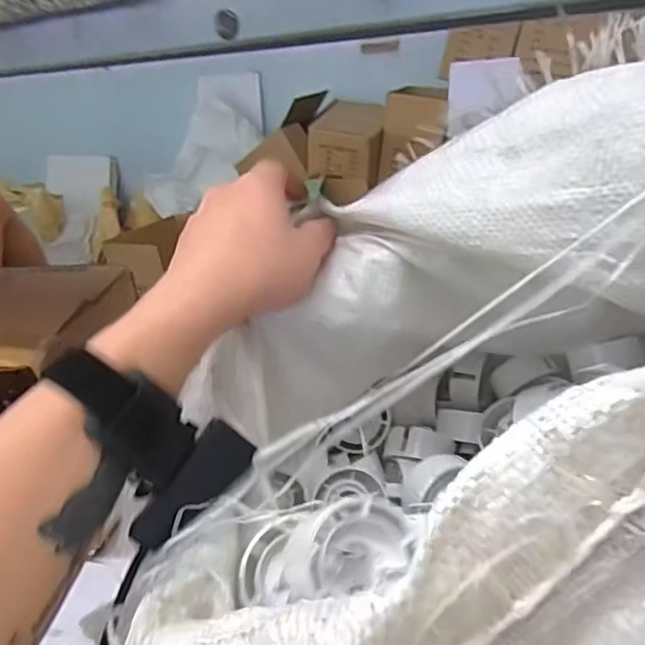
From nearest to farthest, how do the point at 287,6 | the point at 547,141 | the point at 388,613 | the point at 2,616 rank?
the point at 388,613
the point at 2,616
the point at 547,141
the point at 287,6

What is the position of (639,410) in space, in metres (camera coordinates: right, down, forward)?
(0.064, 0.018, 0.120)

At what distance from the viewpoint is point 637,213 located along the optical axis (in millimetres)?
252

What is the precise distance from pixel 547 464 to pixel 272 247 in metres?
0.214

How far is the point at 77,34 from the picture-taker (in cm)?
35.1

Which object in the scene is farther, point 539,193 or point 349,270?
point 349,270

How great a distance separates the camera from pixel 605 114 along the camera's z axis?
25.4 centimetres

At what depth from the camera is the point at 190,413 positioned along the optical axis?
34.0cm

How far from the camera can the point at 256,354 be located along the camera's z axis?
0.344 m

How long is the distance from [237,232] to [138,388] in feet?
0.306

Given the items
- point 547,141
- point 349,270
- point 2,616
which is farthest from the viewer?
point 349,270

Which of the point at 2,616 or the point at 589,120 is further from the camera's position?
the point at 589,120

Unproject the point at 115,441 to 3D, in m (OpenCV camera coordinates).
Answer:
(-0.088, 0.051, 0.258)

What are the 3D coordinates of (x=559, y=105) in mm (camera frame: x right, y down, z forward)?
(105, -96, 272)

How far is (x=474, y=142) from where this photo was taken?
306mm

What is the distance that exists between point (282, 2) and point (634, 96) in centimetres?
17.4

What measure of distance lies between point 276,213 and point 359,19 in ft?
0.329

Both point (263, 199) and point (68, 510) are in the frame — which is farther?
point (263, 199)

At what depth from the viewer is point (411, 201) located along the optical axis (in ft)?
1.062

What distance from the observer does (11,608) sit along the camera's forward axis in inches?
9.01

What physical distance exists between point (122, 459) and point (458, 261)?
20.4 cm

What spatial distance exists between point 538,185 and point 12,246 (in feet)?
5.665

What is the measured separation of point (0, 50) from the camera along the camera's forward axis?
37.7cm
